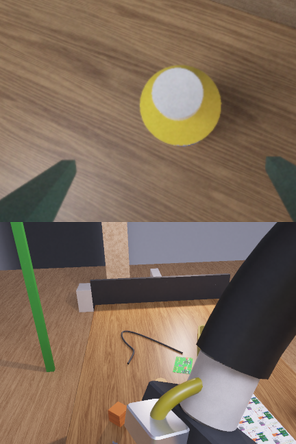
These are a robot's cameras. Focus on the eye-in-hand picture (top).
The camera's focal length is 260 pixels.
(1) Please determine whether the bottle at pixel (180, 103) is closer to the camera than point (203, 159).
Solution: yes
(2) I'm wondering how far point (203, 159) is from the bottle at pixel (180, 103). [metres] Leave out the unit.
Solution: 0.141
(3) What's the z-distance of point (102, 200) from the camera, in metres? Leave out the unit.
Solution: 0.288
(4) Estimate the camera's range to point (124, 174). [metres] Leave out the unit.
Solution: 0.288
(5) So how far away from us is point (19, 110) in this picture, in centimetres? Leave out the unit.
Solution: 31.7
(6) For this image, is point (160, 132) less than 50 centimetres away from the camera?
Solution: yes
